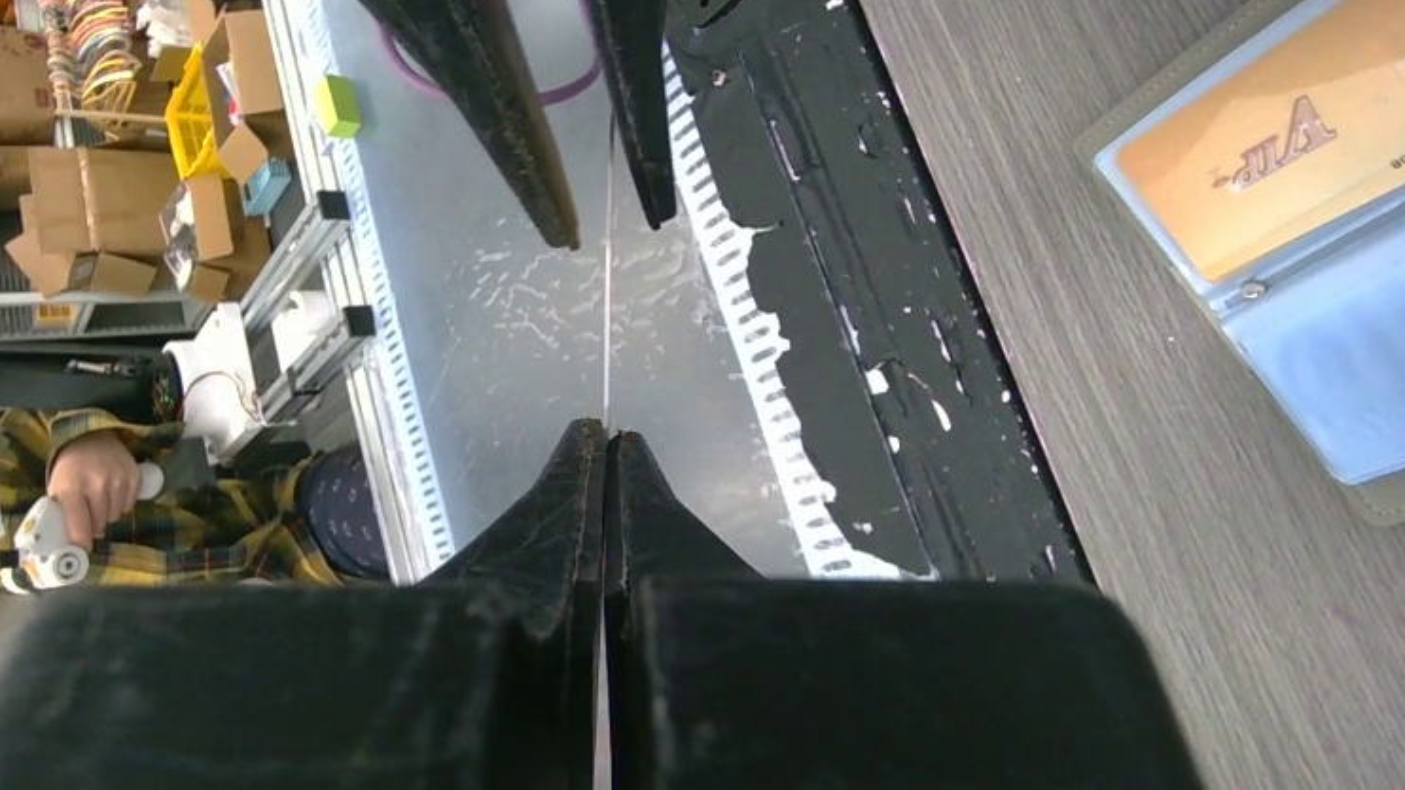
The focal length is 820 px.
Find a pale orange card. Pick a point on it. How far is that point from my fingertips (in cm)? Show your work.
Where the fingertips would meet: pixel (609, 431), depth ≈ 14.9 cm
Pale orange card: pixel (1292, 144), depth ≈ 25.3 cm
Forward = object depth − fingertip depth = 25.3 − 14.9 = 10.4 cm
Right of the fingertips ≈ 21.2 cm
Down from the fingertips ≈ -7.7 cm
Distance = √(forward² + right² + down²) = √(10.4² + 21.2² + (-7.7)²) = 24.8 cm
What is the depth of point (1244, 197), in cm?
26.3
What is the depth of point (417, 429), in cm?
70.5
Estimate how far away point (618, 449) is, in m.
0.12
